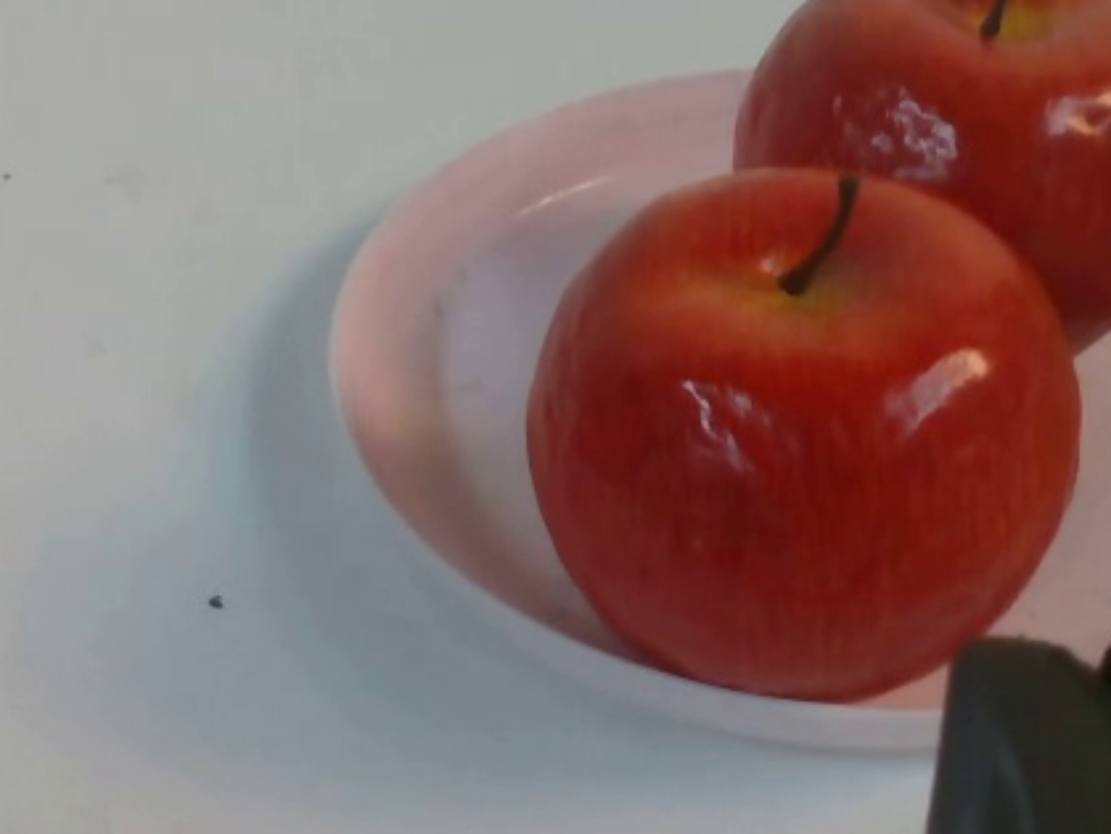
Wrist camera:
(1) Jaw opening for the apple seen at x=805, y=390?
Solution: About 7.9 centimetres.
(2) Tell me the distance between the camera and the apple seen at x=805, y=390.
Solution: About 21.3 centimetres.
